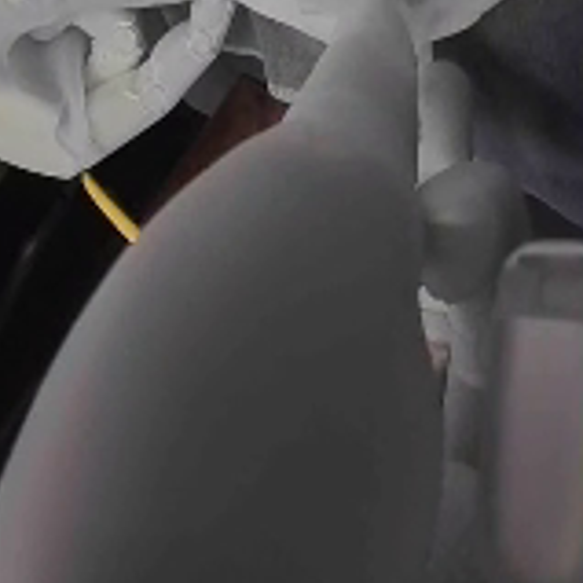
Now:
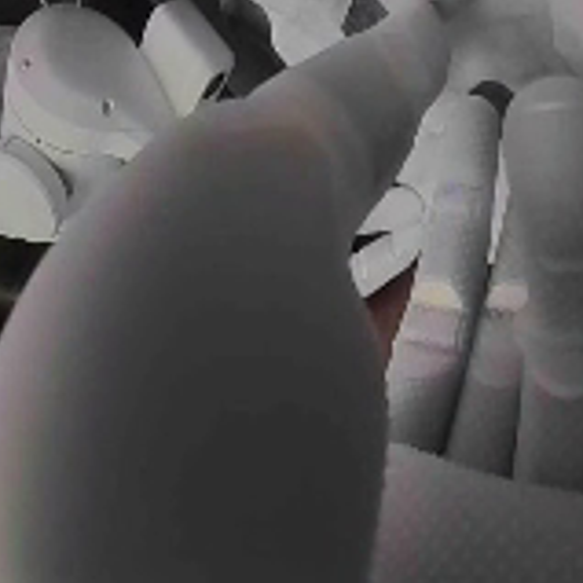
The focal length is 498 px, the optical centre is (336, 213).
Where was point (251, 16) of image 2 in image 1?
out of view
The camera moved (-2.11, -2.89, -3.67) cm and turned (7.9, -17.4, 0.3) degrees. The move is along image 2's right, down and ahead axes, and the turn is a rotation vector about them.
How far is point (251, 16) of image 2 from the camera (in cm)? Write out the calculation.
Match in image 1: out of view, so can't triangulate
Estimated depth ≈ 29.0 cm
